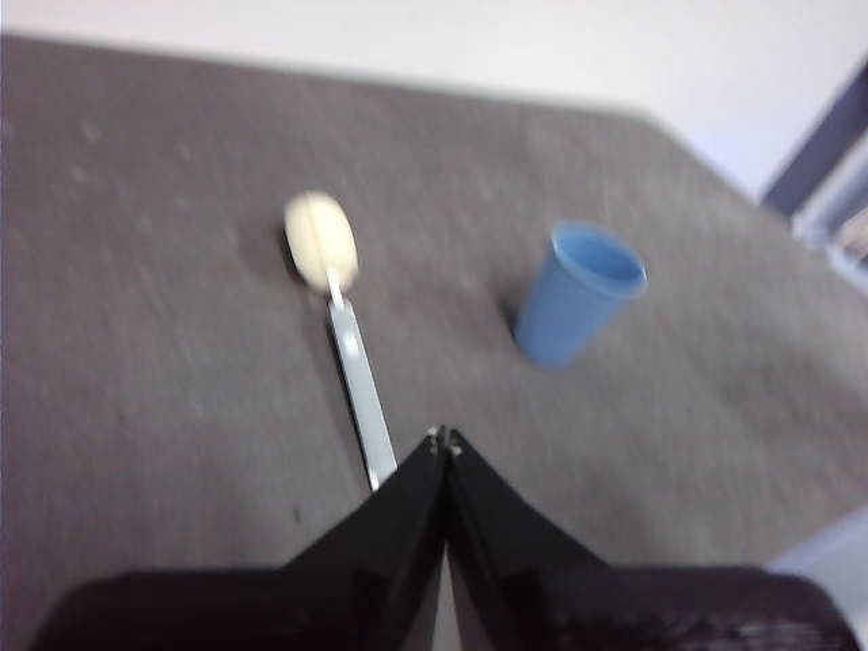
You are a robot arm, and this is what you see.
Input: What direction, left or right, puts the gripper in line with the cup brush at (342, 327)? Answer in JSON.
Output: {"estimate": "left"}
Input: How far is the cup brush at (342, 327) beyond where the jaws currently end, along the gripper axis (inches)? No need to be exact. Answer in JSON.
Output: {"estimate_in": 13}
